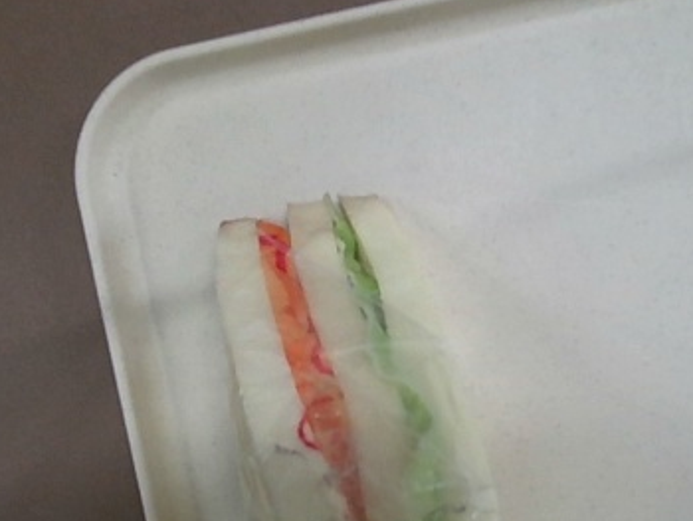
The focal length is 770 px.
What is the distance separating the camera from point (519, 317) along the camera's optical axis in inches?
8.41

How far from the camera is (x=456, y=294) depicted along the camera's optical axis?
0.708 feet

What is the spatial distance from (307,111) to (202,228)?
0.045 meters

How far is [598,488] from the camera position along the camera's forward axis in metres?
0.208

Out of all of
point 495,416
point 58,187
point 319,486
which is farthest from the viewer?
point 58,187

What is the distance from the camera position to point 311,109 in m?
0.224

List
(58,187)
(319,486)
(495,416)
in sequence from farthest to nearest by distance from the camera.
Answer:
(58,187)
(495,416)
(319,486)

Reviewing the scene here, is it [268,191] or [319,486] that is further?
[268,191]

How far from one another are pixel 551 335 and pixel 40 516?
15.9cm

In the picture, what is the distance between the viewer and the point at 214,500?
0.219 m

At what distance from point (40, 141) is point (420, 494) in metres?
0.159

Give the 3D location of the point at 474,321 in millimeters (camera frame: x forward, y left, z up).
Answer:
(215, -36, -17)

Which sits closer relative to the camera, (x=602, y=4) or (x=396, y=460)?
(x=396, y=460)

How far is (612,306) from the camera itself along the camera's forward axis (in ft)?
0.692

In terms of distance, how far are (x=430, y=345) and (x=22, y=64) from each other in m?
0.151

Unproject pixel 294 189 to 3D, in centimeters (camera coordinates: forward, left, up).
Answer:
(22.3, 1.5, 2.0)

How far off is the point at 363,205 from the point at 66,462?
0.116 meters

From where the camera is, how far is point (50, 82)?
23.6 centimetres

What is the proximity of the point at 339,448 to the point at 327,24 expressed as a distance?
122mm

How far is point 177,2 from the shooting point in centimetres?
23.3

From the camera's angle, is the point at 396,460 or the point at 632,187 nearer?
the point at 396,460

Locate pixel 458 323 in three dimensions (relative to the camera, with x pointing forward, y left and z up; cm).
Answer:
(21.5, -3.2, -1.8)

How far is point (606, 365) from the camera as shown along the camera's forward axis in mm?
210
